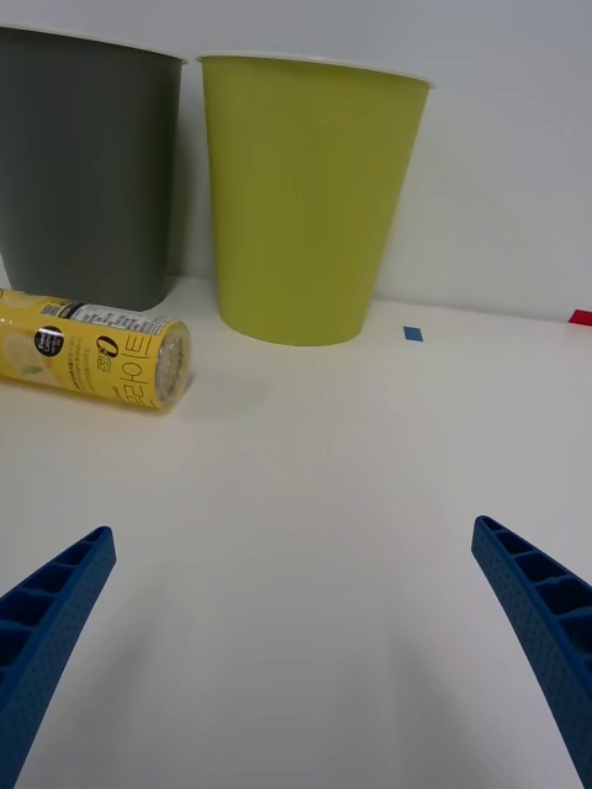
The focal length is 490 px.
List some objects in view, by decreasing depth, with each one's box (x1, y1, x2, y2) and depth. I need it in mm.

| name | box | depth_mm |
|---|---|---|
| blue tape square | [403, 327, 423, 341] | 531 |
| dark gray trash bin | [0, 27, 183, 309] | 384 |
| yellow-green trash bin | [200, 55, 430, 345] | 374 |
| yellow plastic bottle | [0, 290, 190, 409] | 314 |

